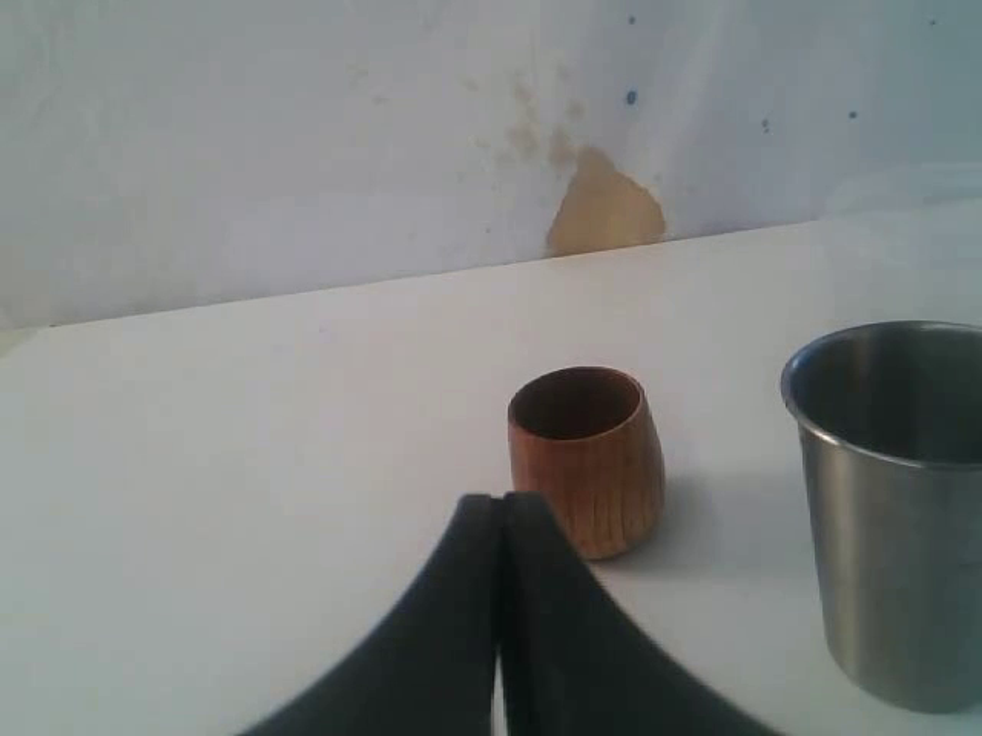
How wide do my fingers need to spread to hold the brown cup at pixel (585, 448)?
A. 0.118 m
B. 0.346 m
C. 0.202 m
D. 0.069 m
D
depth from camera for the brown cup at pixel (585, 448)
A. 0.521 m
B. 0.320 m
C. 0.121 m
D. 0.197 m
B
